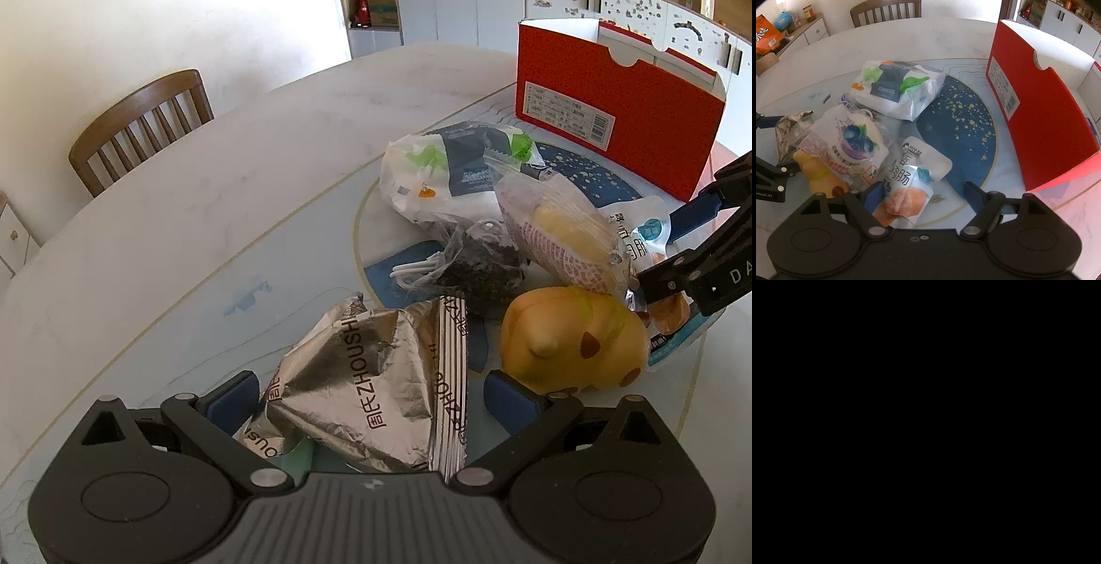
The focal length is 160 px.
What's the distance from my viewpoint to the blueberry bread packet at x=853, y=146? Answer in a sentence.
Answer:
From the viewpoint of this photo, the blueberry bread packet at x=853, y=146 is 13.0 centimetres away.
What depth would a depth sensor at the camera report for pixel x=891, y=164? Answer in a sentence.
Answer:
Looking through the camera, pixel x=891, y=164 is about 17.0 centimetres away.
Check whether the distance from the camera to the white tissue pack at x=894, y=86 is below 9 centimetres. Reply YES or NO.
Answer:
NO
Which is at less depth: the blue disc at x=960, y=129 or the tall red box at x=1043, y=120? Answer in a sentence.
Answer:
Of the blue disc at x=960, y=129 and the tall red box at x=1043, y=120, nearest the camera position is the tall red box.
checking depth order, the white sausage packet at x=911, y=176 or pixel x=843, y=116 nearer the camera? Answer in a sentence.
Answer:
Comparing the white sausage packet at x=911, y=176 and pixel x=843, y=116, the smaller distance from the camera belongs to pixel x=843, y=116.
